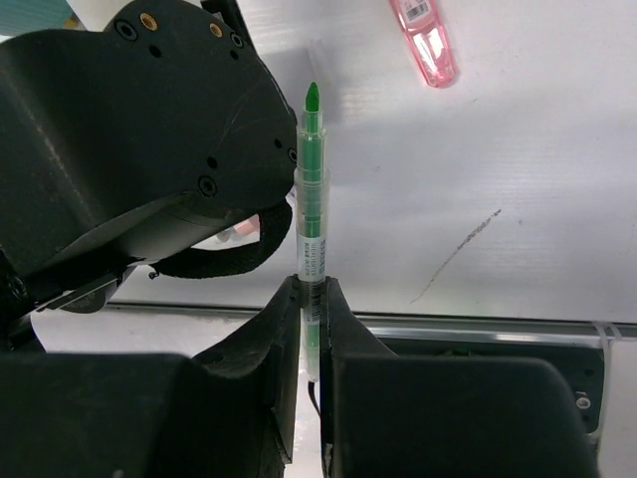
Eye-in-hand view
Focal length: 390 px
Give me the depth of the point at column 85, row 340. (Unit: centimetres)
Answer:
42.4 centimeters
For this image, determine the depth of the point at column 444, row 351. (Unit: centimetres)
Answer:
31.3 centimeters
the camera and the point at column 337, row 137 more than 16 centimeters apart? (yes/no)
Answer:
yes
